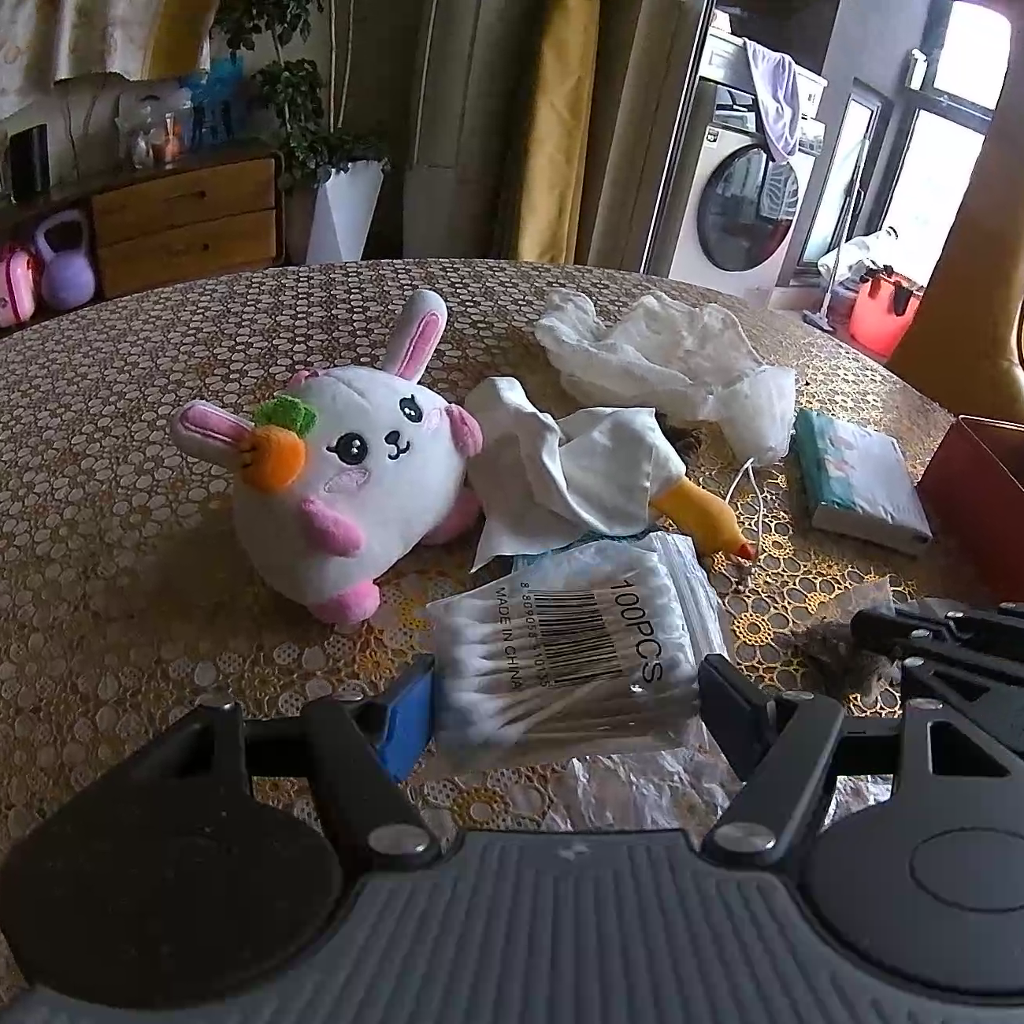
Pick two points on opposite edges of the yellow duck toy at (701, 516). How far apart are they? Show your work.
True span ≈ 5.6 cm
Opposite edges: (668, 488), (751, 560)
Apparent span = sqrt((751 - 668)^2 + (560 - 488)^2) = 110 px
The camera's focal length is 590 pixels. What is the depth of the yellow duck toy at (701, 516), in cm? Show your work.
Distance from the camera = focal length * true span / apparent span = 590 * 5.6 / 110 = 30.0 cm
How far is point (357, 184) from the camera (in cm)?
132.0
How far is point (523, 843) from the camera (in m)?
0.059
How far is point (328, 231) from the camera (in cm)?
134.9
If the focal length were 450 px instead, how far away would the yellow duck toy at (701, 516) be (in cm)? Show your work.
Distance from the camera = focal length * true span / apparent span = 450 * 5.6 / 110 = 22.9 cm
